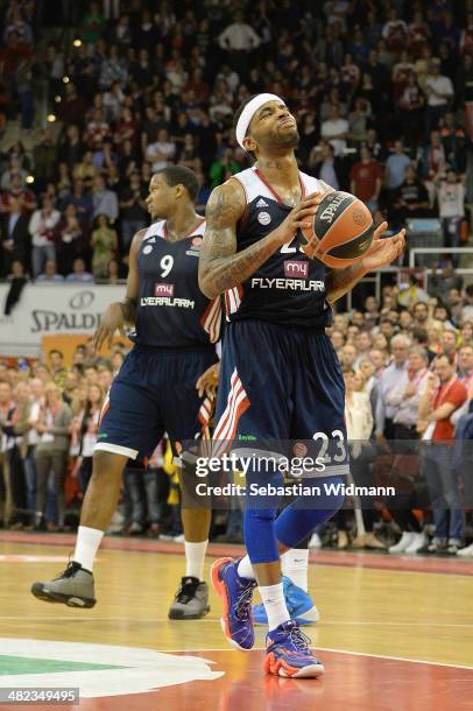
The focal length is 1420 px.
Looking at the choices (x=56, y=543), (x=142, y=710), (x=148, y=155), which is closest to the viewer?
(x=142, y=710)

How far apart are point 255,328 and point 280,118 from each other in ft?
3.13

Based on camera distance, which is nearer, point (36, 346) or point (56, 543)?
point (56, 543)

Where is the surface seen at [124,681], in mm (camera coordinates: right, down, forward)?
(-413, 1195, 5223)

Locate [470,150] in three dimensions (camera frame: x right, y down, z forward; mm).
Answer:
(3389, -2966, 20641)

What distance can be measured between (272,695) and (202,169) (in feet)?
59.5

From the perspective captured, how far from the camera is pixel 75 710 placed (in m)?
4.59

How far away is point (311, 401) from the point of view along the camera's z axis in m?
6.20

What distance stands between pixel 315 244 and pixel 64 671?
2.01m

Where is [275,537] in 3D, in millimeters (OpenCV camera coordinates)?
(163, 761, 5941)

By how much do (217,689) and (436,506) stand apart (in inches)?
331

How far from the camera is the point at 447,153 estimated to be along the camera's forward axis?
20891mm

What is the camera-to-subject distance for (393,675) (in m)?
5.59

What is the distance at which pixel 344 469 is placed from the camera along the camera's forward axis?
6.25 metres

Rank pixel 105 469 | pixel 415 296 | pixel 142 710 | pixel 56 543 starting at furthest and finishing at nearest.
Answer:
pixel 415 296
pixel 56 543
pixel 105 469
pixel 142 710

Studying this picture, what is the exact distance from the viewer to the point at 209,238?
6.08 meters

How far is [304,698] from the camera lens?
5.06 m

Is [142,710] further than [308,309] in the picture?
No

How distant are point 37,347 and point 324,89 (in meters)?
6.65

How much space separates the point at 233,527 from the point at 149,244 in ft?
22.5

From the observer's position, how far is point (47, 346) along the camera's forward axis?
20453mm

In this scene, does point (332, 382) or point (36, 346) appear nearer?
point (332, 382)

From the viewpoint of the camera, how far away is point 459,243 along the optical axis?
19719mm
